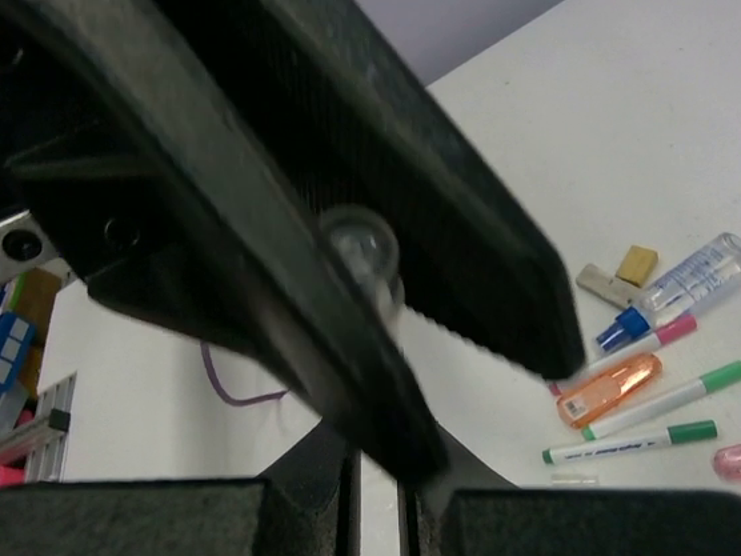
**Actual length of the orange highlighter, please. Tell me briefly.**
8.6 cm or so.

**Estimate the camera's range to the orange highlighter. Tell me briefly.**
Maybe 40.5 cm.

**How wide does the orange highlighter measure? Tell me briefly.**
2.6 cm or so.

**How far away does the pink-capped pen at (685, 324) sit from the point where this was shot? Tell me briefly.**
Estimated at 40.2 cm.

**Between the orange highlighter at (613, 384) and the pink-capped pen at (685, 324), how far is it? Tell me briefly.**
approx 7.2 cm

